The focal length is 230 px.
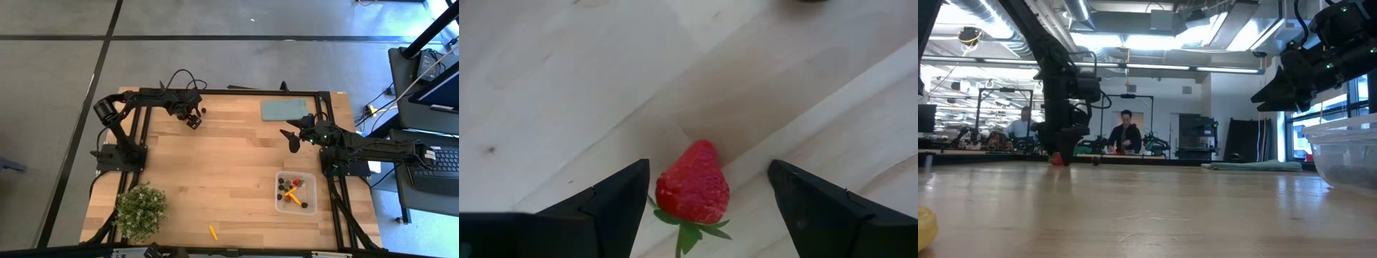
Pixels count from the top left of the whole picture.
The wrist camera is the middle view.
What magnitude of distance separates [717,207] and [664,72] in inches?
2.55

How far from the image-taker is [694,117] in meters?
0.111

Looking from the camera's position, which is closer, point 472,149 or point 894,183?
point 894,183

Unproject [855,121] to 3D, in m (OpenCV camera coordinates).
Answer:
(0.075, -0.004, 0.104)

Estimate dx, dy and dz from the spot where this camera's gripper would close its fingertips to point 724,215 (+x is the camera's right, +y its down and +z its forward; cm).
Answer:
(0.7, 2.3, 0.7)

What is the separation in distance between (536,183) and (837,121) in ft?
0.508

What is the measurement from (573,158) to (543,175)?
0.83 inches

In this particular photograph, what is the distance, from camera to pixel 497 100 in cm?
12.0

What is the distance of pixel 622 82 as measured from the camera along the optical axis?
11.2 cm

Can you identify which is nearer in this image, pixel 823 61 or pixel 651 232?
pixel 823 61

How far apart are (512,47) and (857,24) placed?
0.162m

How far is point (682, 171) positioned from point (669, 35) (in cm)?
6.2

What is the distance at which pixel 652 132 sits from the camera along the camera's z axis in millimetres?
114

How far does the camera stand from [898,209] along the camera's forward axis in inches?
4.22

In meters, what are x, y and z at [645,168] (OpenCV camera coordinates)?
(-0.019, 0.016, 0.097)

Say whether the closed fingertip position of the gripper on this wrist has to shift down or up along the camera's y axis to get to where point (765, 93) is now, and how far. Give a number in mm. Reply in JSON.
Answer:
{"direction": "up", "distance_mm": 36}

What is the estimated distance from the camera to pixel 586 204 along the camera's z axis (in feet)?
0.213

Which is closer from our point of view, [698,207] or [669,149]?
[698,207]

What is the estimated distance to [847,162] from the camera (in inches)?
4.19

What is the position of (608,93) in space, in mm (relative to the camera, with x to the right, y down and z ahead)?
(-40, -19, 113)

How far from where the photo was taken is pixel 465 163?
5.02 inches

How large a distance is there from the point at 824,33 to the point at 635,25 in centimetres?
8.4

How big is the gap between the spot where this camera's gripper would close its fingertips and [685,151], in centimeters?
1.6

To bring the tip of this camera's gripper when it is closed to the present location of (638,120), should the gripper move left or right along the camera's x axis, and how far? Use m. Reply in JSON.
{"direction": "left", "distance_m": 0.036}

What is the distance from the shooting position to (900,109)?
3.98 inches
